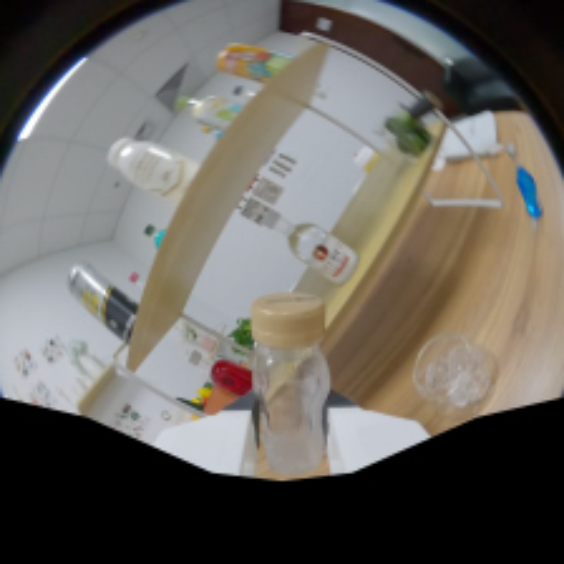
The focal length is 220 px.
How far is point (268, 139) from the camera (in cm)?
25.2
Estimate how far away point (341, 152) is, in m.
1.788
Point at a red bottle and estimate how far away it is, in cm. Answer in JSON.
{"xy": [225, 373], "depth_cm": 23.7}
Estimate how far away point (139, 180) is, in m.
0.174
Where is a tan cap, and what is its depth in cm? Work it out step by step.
Position in the image: (278, 321)
Edge pixels: (253, 319), (323, 319)
Size in pixels = 323 - 253 = 70 px
True size ≈ 3.0 cm
Distance = focal length × true size / size in pixels = 220 × 3.0 / 70 = 9.4 cm
